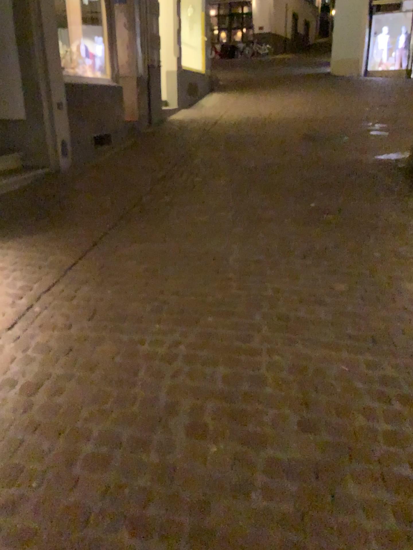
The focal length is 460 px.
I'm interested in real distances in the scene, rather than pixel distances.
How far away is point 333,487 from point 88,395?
3.38 feet

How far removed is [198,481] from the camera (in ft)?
5.10

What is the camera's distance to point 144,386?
1994 millimetres

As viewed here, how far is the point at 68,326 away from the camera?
2.47 m

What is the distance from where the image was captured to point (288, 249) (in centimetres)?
331

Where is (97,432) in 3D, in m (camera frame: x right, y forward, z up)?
(-0.42, 1.76, -0.62)

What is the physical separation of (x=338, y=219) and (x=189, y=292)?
173cm

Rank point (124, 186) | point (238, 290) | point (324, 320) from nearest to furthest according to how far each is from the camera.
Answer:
1. point (324, 320)
2. point (238, 290)
3. point (124, 186)

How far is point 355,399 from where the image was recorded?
6.30 ft

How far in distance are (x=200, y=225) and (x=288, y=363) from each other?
184 cm

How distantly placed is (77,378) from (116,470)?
0.57 meters

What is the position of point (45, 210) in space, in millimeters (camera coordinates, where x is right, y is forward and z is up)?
(-1456, 4184, 531)

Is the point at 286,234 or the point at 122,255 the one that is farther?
the point at 286,234

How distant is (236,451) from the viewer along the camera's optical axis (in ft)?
5.48

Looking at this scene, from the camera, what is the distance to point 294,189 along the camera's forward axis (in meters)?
4.58

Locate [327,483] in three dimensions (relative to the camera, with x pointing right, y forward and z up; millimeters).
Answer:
(409, 1556, -725)

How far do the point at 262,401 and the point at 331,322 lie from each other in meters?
0.75

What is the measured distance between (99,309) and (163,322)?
1.35 ft

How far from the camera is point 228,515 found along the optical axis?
1.44 metres

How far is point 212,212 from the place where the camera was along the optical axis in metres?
4.01

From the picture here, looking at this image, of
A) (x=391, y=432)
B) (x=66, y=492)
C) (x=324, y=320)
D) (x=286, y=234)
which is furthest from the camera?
(x=286, y=234)

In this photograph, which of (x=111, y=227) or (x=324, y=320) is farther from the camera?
(x=111, y=227)
